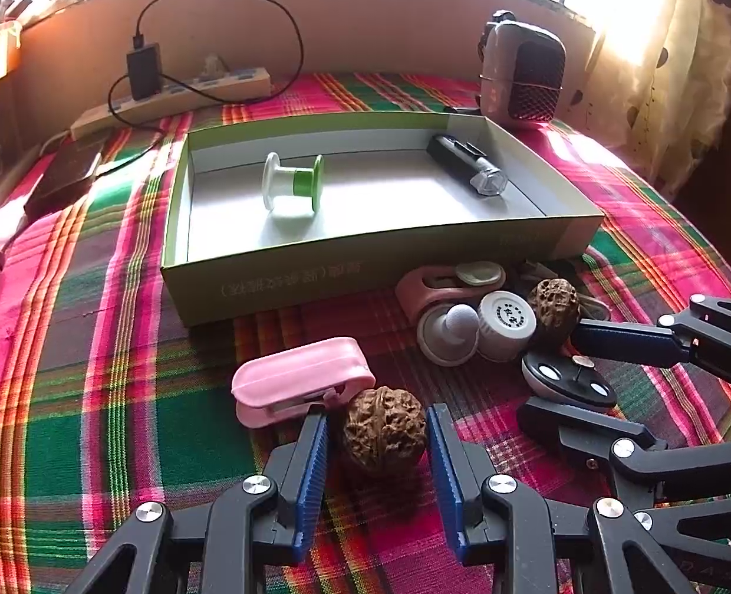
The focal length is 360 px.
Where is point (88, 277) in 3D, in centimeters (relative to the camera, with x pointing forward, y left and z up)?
(16.4, 15.9, 1.4)

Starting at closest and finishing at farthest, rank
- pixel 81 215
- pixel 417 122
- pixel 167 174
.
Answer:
pixel 81 215 < pixel 167 174 < pixel 417 122

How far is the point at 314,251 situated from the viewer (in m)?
0.141

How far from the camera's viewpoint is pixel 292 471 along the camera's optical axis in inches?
3.20

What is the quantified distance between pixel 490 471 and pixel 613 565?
0.042 m

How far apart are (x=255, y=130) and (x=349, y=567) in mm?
255

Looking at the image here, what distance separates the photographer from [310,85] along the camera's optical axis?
42.6 centimetres

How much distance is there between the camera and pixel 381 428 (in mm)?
104

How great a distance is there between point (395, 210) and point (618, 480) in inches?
7.29

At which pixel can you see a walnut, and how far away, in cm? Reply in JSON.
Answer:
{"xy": [384, 432], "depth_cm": 10.3}

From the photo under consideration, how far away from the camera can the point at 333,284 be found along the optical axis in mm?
158

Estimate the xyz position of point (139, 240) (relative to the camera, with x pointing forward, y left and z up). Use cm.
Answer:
(19.0, 13.8, 3.6)

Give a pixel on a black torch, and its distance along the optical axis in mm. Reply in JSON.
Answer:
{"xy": [466, 164], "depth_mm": 241}

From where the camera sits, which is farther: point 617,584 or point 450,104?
point 450,104

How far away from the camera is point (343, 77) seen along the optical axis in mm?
466

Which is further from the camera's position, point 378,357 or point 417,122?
point 417,122

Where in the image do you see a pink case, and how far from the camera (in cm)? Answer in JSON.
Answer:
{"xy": [300, 379], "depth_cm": 11.3}

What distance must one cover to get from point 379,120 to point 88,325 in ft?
0.776

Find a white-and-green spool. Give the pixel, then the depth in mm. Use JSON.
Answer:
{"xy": [292, 181], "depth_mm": 193}

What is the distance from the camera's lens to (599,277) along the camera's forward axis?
20.0 cm

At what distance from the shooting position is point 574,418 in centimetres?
10.5

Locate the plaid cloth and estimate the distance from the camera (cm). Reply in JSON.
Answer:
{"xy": [82, 394], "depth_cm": 12.0}
